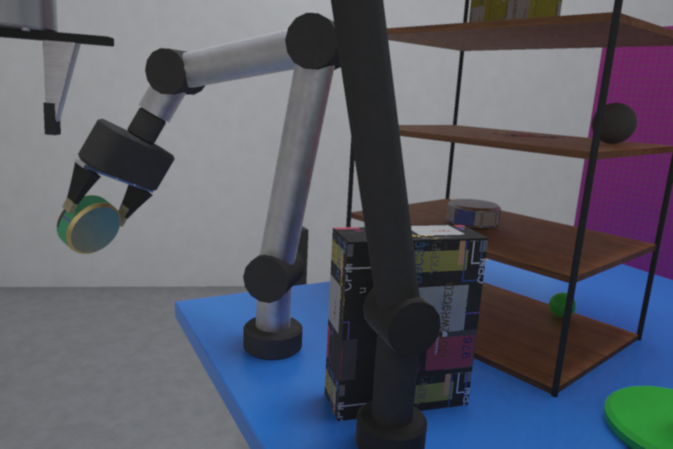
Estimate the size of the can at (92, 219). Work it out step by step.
Physical span ≈ 8.2 cm
Opposite edges: (67, 245), (109, 203)
Span in the image = sqrt((109 - 67)^2 + (245 - 203)^2) = 59 px
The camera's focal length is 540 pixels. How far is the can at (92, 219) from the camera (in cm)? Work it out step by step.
Depth = focal length * physical span / span in the image = 540 * 8.2 / 59 = 75.1 cm
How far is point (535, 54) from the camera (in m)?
3.492
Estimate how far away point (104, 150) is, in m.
0.732
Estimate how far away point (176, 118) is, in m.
3.266
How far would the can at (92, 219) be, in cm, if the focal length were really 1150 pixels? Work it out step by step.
Depth = focal length * physical span / span in the image = 1150 * 8.2 / 59 = 159.8 cm
